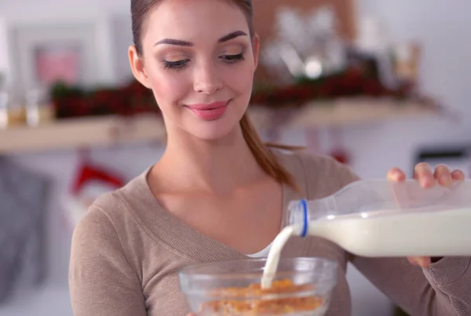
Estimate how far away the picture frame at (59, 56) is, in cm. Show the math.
Opposite edges: (12, 56), (97, 56)
Real size ≈ 18.1 cm
Size in the image = 97 − 12 = 85 px
Focal length ≈ 1090 px
Distance = focal length × real size ÷ size in the image = 1090 × 18.1 ÷ 85 = 232.1 cm
